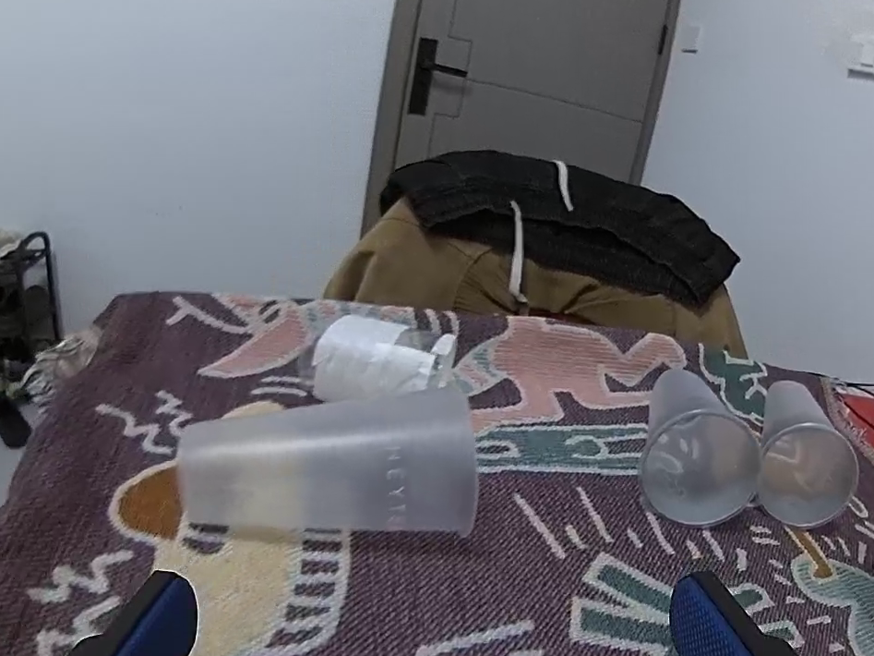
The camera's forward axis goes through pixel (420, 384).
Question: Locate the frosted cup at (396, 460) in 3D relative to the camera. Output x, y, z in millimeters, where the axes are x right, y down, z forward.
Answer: (-16, 26, 278)

